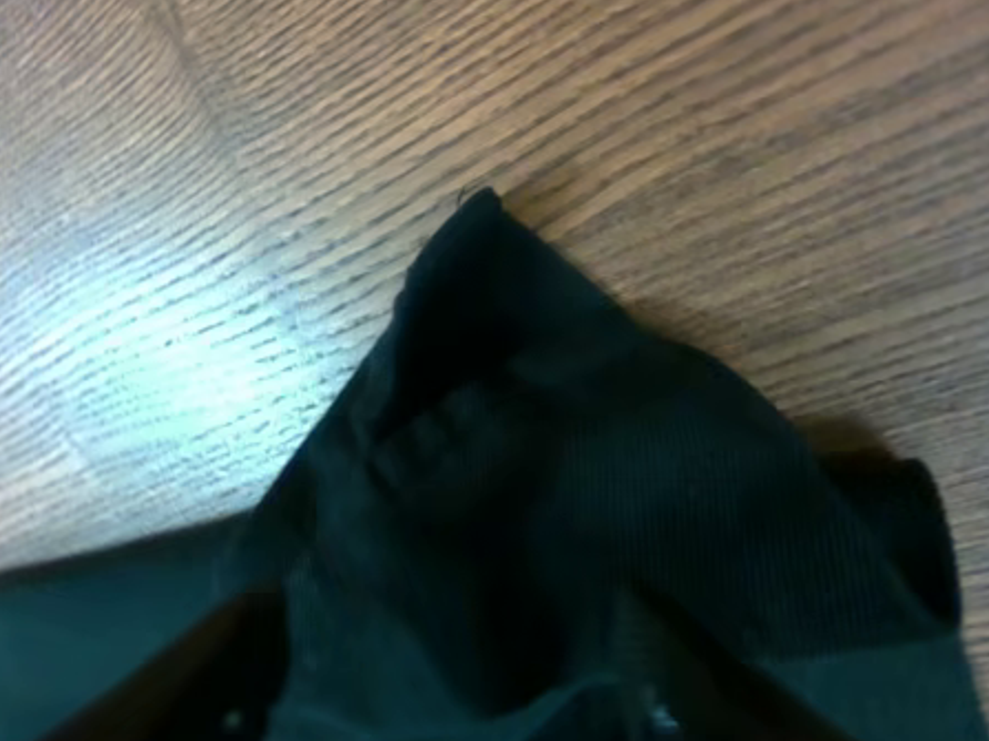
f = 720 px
Advance the TCP 1.4 cm along its approach direction: would it remain short of the dark fabric at [569, 551]? Write 1 for yes and 0 for no.
Answer: 1
Which way should I jog the tool to line it up with the dark fabric at [569, 551], left or right?
Answer: In the photo, the dark fabric at [569, 551] is found to the right of the gripper.
